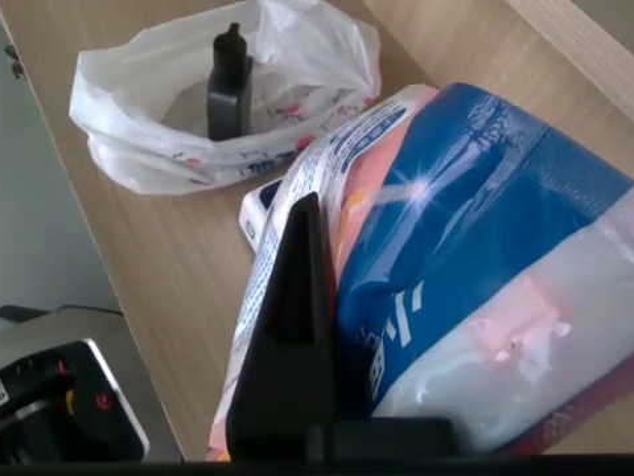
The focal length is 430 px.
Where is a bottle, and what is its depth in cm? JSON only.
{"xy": [229, 83], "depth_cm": 41.3}
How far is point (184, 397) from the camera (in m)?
0.384
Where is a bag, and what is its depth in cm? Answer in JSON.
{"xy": [322, 44], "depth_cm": 49.0}
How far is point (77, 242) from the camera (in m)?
1.160
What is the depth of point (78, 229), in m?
1.178
